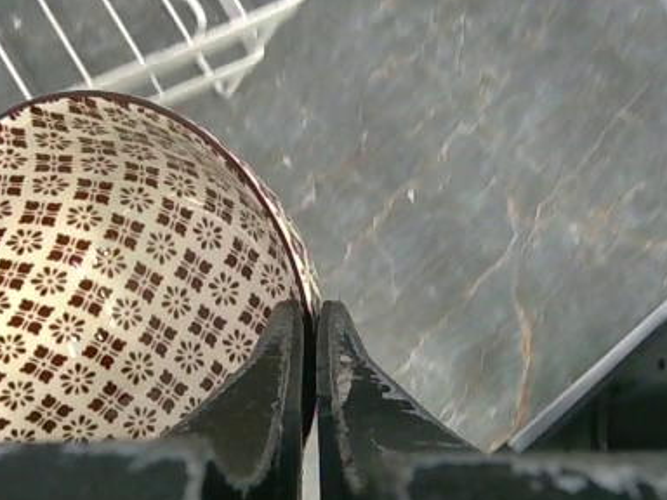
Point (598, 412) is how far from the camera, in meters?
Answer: Relative to the camera, point (598, 412) sits at a depth of 0.412 meters.
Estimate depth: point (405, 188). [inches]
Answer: From the lens, point (405, 188) is about 16.1 inches away.
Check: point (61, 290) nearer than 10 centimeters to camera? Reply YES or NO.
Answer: NO
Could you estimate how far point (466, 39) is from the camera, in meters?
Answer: Relative to the camera, point (466, 39) sits at a depth of 0.451 meters.
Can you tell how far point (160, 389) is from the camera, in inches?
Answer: The depth of point (160, 389) is 7.1 inches.
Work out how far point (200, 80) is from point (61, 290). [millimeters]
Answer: The real-world distance between point (200, 80) and point (61, 290) is approximately 202 millimeters.
